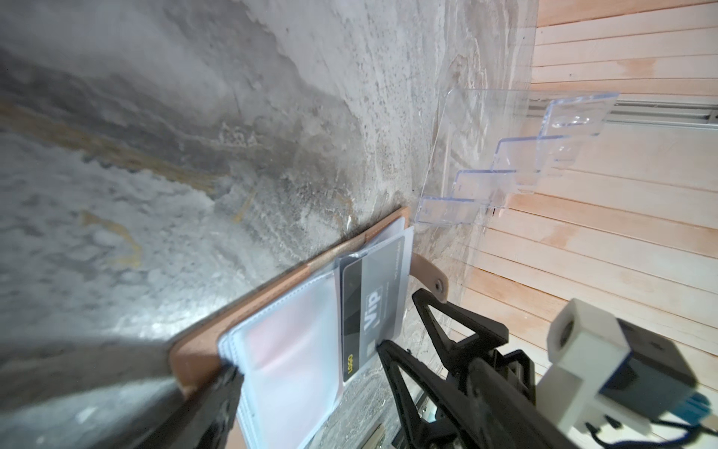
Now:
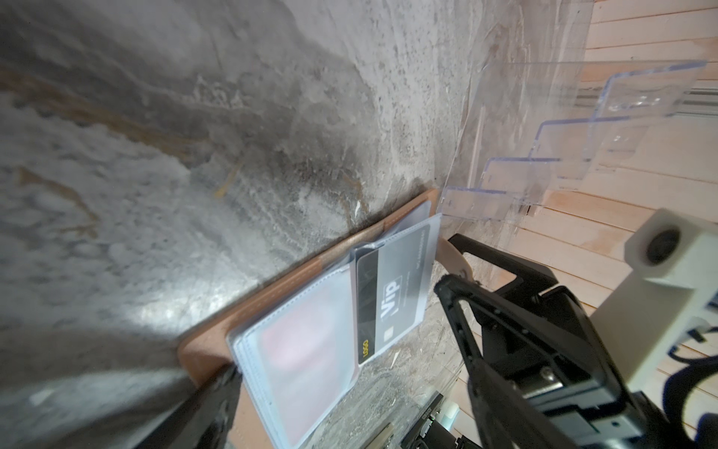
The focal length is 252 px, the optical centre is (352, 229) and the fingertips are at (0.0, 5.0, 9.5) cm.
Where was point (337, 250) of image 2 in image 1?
[323, 258]
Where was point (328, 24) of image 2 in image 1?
[324, 70]
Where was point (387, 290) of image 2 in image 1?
[369, 301]
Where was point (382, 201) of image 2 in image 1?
[369, 214]
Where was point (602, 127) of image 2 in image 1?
[547, 143]
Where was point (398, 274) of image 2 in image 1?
[379, 284]
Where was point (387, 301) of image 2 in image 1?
[370, 312]
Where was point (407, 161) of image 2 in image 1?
[388, 177]
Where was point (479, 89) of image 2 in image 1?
[446, 110]
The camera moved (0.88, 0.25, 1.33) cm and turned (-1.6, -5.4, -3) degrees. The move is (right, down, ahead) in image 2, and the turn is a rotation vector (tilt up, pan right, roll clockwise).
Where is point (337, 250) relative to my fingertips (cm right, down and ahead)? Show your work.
In image 1: (323, 258)
Lens distortion: small
Without the rotation = (323, 258) rotated by (1.6, 5.4, 3) degrees = (346, 250)
Parallax in x = 346 - 337 = 9 px, too small to triangulate
Depth ≈ 12.2 cm
Right of the camera = (x - centre x) * depth / focal length = (337 - 352) * 12.2 / 252 = -0.7 cm
Down from the camera = (y - centre y) * depth / focal length = (250 - 229) * 12.2 / 252 = 1.0 cm
Offset = (right, down, depth) - fingertips = (-0.7, 1.0, 12.2) - (0.0, 5.0, 9.5) = (-0.7, -4.0, 2.7) cm
Would the fingertips close on that exact spot? no
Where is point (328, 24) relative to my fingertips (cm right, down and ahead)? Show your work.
In image 1: (324, 70)
Lens distortion: small
Without the rotation = (324, 70) rotated by (1.6, 5.4, 3) degrees = (356, 60)
Parallax in y = 60 - 24 = 36 px
Pixels from centre = 60 - 229 = -169 px
Depth = (focal length * move down - pixels from centre * move ahead) / parallax = (252 * 0.25 - (-169) * 1.33) / 36 = (63 - (-224.77)) / 36 = 287.77 / 36 = 8.0 cm
Right of the camera ≈ -0.8 cm
Down from the camera ≈ -6.1 cm
Offset = (right, down, depth) - fingertips = (-0.8, -6.1, 8.0) - (0.0, 5.0, 9.5) = (-0.8, -11.1, -1.5) cm
Would the fingertips close on that exact spot? no
